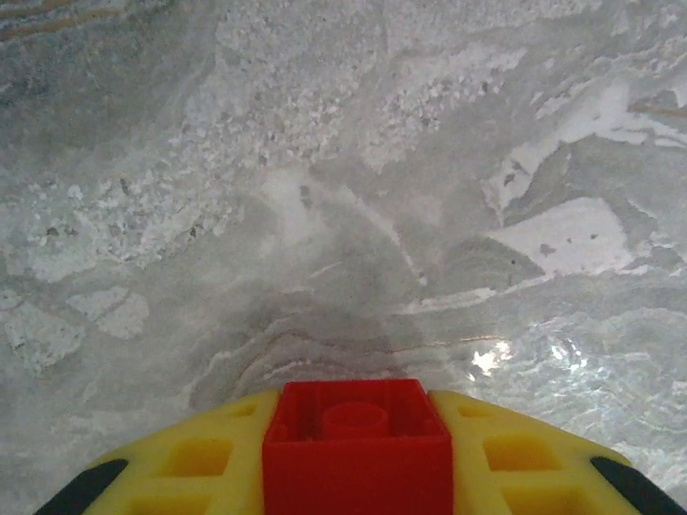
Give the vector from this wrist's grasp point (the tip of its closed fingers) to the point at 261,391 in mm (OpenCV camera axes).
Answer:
(-22, -4, 6)

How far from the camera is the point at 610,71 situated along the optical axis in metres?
0.104

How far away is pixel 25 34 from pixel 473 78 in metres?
0.100

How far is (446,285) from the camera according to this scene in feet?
0.335

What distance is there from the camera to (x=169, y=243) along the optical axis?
0.095 metres

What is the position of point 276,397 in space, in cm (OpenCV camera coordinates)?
(-1.5, 2.9, 8.7)

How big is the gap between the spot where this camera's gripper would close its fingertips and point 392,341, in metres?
0.019

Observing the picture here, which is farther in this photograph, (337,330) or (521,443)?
(337,330)

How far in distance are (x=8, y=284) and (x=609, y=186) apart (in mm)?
144

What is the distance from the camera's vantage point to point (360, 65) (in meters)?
0.098

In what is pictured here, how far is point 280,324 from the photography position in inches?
3.87

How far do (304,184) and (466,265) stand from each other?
0.143ft

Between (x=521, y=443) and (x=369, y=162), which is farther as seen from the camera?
(x=369, y=162)

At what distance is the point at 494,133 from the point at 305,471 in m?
0.084

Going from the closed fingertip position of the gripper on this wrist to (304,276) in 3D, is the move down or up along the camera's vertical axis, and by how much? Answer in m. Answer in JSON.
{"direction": "up", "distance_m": 0.031}

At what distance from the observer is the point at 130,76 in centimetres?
9.2

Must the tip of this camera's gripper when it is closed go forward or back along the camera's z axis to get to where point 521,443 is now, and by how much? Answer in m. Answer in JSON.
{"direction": "back", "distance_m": 0.026}

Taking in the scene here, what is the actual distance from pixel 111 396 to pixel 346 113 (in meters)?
0.084

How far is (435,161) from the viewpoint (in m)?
0.100

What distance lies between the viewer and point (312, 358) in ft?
0.326

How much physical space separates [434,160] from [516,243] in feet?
0.095

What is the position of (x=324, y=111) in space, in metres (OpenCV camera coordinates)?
(-0.006, -0.034, 0.097)

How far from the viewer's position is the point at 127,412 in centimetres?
9.6

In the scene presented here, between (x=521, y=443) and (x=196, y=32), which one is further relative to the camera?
(x=196, y=32)

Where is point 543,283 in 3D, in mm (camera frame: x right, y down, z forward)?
(49, 6, 105)
